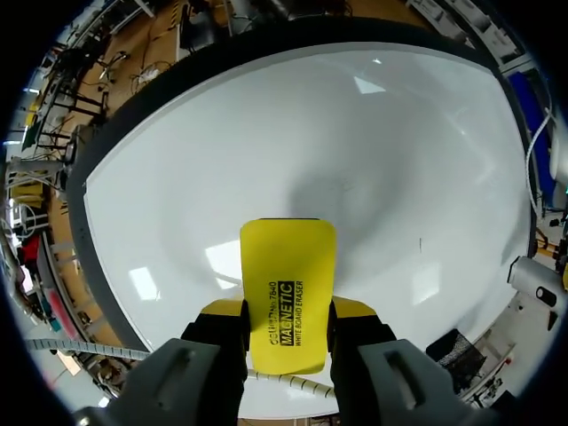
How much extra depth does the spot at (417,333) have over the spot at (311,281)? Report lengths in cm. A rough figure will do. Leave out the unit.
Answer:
9
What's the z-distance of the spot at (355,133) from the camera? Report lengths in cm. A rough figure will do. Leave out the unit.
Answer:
15
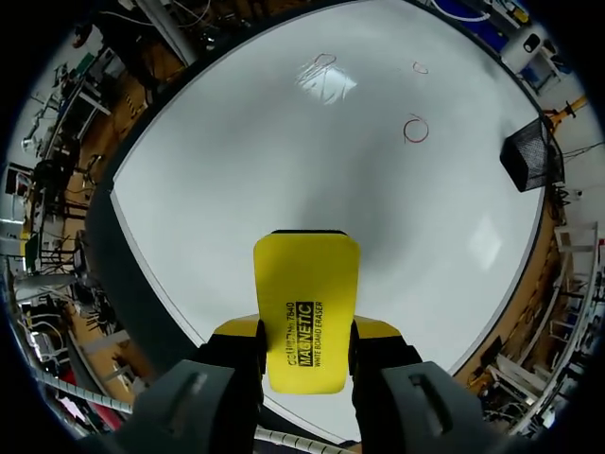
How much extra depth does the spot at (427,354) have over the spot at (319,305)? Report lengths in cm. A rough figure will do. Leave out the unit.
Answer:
8
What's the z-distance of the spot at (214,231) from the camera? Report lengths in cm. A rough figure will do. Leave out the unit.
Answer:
19
